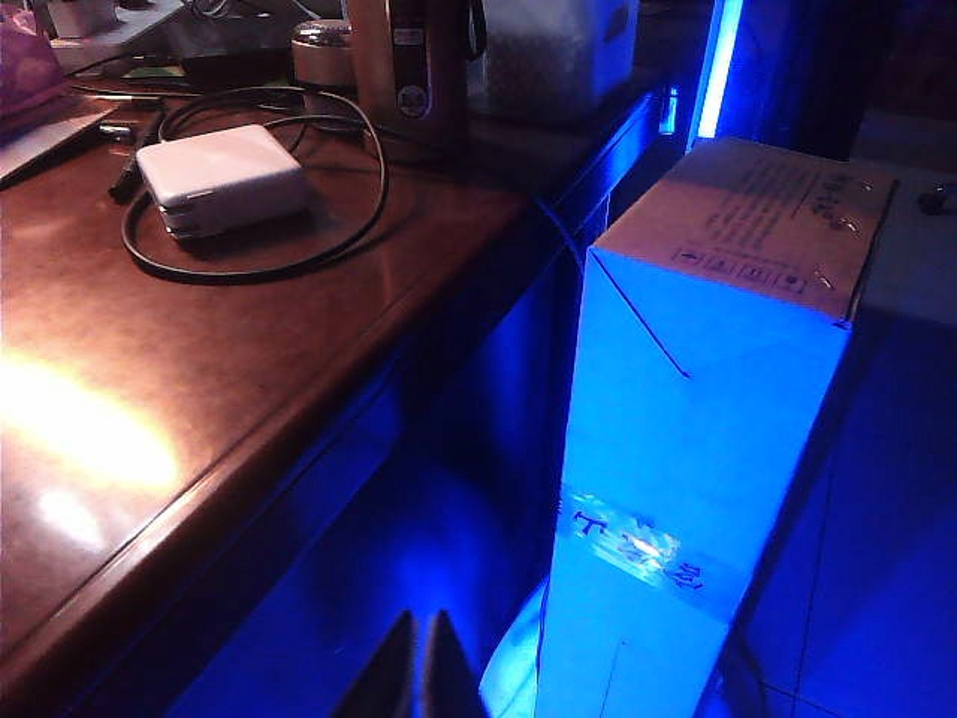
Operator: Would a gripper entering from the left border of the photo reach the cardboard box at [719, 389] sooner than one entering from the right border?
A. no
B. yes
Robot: A.
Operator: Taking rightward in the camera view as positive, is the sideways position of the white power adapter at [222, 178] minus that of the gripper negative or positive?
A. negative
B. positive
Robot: A.
